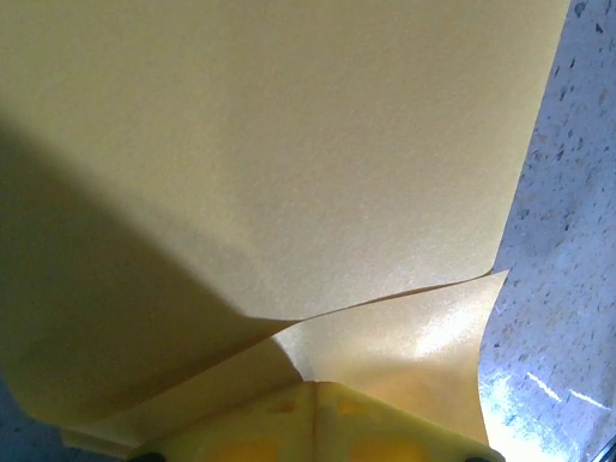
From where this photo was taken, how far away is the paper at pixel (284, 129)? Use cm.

~6.9 centimeters

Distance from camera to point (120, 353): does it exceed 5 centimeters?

yes

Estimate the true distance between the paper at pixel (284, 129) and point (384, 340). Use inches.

~2.1 inches

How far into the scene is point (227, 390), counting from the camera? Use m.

~0.079 meters

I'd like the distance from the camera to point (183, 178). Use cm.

~6.2 centimeters

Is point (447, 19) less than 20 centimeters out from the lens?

yes

